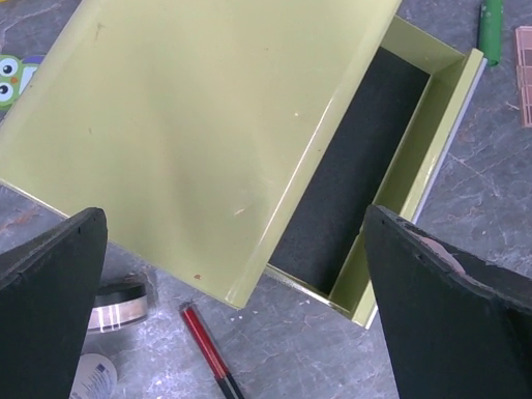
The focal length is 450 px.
> Does the red-black pencil appear on the right-hand side relative to the gripper?
nope
> From the tips of the fingers, how far forward along the approach axis is the red-black pencil? Roughly is fine.
approximately 5 cm
